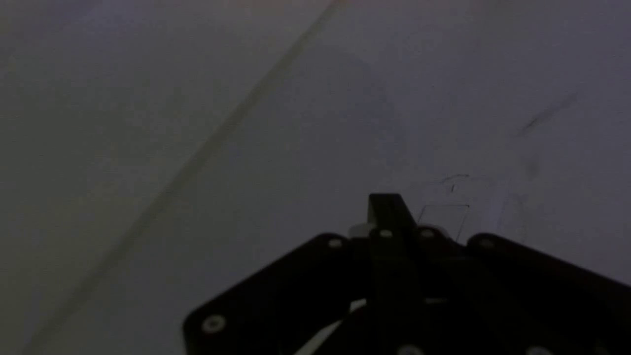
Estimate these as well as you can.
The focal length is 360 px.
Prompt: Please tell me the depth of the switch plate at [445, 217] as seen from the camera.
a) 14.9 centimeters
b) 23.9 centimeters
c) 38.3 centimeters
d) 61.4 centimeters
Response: b) 23.9 centimeters

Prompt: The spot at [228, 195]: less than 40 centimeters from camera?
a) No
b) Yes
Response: b) Yes

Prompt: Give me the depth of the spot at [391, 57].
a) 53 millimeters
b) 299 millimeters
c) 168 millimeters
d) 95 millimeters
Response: b) 299 millimeters

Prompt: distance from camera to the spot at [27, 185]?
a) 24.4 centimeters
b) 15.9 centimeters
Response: b) 15.9 centimeters

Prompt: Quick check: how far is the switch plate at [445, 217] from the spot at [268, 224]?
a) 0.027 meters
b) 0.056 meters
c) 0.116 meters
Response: c) 0.116 meters

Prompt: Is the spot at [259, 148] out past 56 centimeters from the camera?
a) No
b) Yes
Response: a) No

